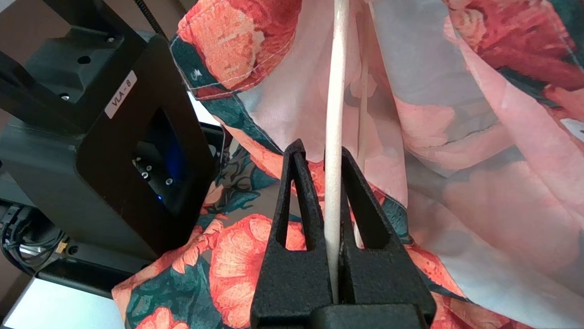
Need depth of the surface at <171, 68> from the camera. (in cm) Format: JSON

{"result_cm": 29.3}

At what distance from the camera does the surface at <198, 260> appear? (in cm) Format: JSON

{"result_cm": 29.9}

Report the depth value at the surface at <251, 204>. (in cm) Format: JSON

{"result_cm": 32.0}

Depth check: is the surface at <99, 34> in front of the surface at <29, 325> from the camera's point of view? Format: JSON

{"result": true}

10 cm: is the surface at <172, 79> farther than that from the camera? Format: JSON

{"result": true}

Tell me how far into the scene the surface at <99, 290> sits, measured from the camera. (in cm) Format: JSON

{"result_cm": 37.1}

